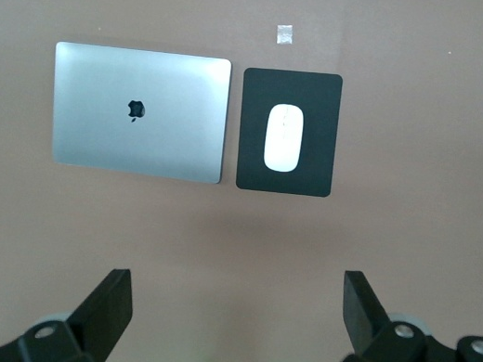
Input: How far ahead of your fingertips is the mouse, counting only the way the gripper faces?
Output: 445 mm
Input: Which way is the mouse from the fingertips, left or right, and how far?
Output: right: 47 mm
